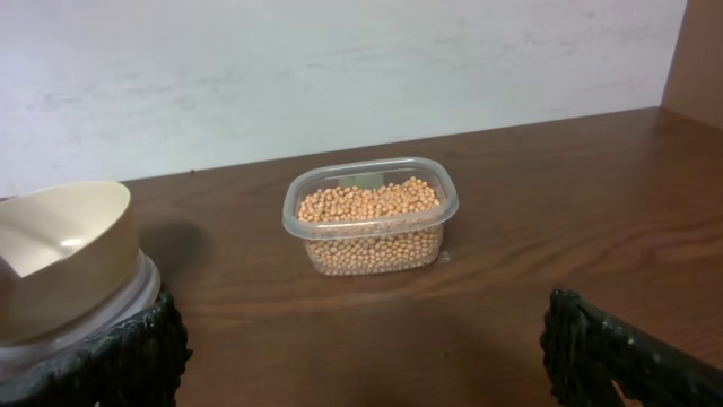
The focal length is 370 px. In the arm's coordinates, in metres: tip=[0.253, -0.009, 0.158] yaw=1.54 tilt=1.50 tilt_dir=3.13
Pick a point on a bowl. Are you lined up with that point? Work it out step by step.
Bowl: pixel (69, 233)
Where the gripper would land, going straight down: below the image
Error right in the image ≈ -0.316 m
Error up in the image ≈ 0.242 m
Image right, in the arm's axes = (cos(yaw), sin(yaw)) = (cos(1.54), sin(1.54)) = (0.031, 1.000)
Image up, in the arm's axes = (-sin(yaw), cos(yaw)) = (-1.000, 0.031)
Move = error right * image right + error up * image up = -0.316 * (0.031, 1.000) + 0.242 * (-1.000, 0.031) = (-0.252, -0.308) m
Goal = tip + move = (0.253, -0.009) + (-0.252, -0.308) = (0.001, -0.317) m
Length of the move = sqrt((-0.252)^2 + (-0.308)^2) = 0.398 m
Lined up (within 0.02 m)? 0.398 >= 0.02, so no
